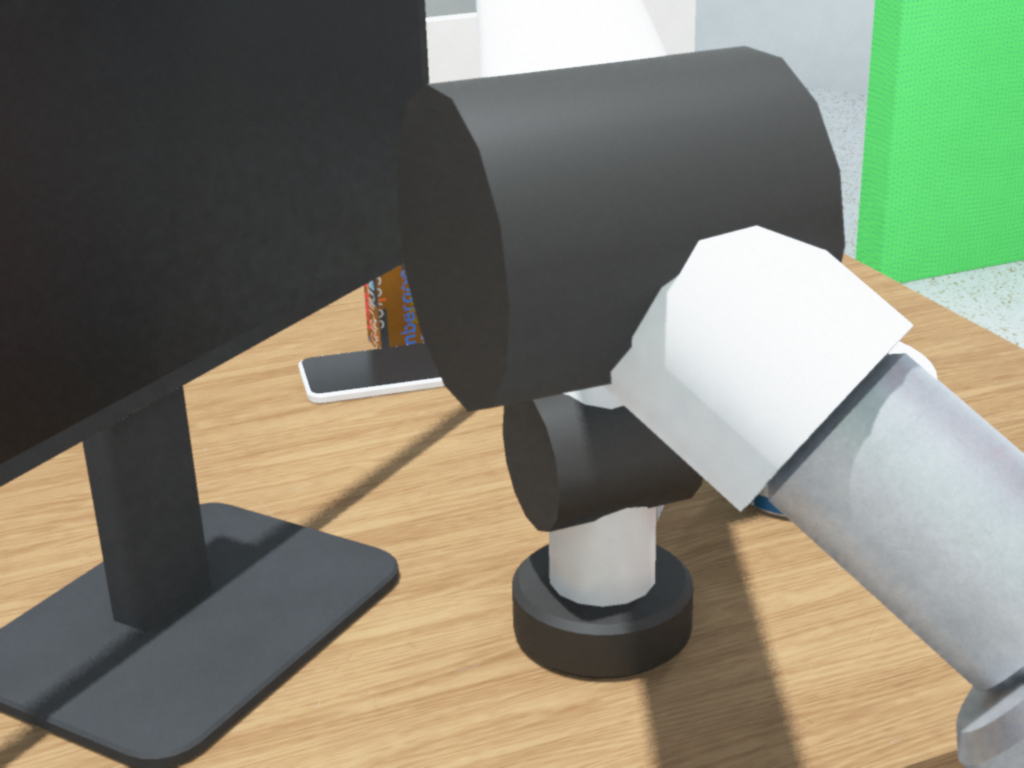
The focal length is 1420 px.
the phone at (369, 373) camera range: 112.1 cm
the surface at (23, 548) range from camera: 90.9 cm
range to the surface at (386, 465): 99.7 cm
the surface at (630, 85) camera range: 32.2 cm
